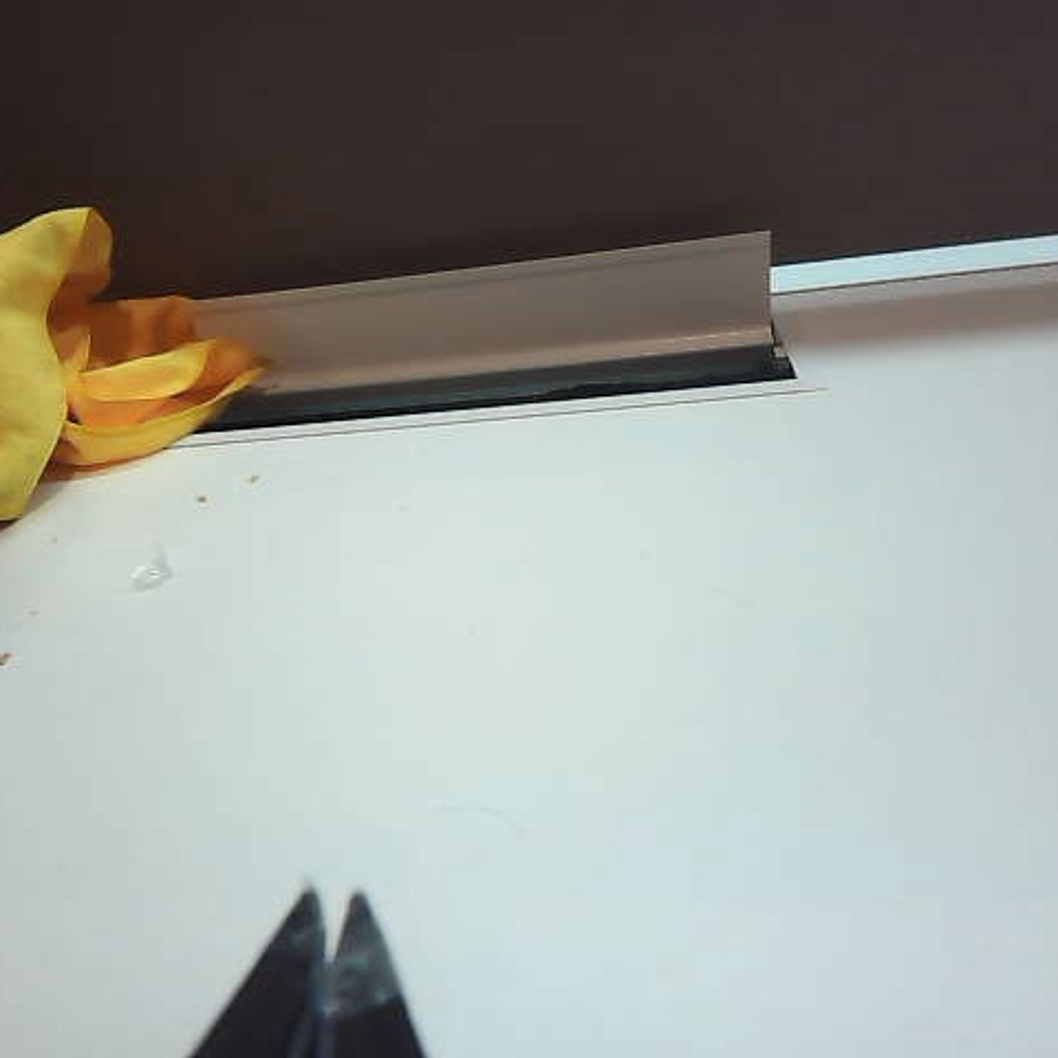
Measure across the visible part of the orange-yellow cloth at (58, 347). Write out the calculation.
Actual span ≈ 13.7 cm
Edge pixels: (5, 233), (111, 459)
Span in pixels = √((111 − 5)² + (459 − 233)²) = 250 px
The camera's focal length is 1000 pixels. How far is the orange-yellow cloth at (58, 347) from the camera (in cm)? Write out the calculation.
Depth = focal length × actual span ÷ span in pixels = 1000 × 13.7 ÷ 250 = 54.8 cm
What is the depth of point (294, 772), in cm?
33.6
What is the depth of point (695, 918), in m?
0.263
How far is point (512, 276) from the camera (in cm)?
62.6
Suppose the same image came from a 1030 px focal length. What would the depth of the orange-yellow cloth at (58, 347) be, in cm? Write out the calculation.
Depth = focal length × actual span ÷ span in pixels = 1030 × 13.7 ÷ 250 = 56.4 cm
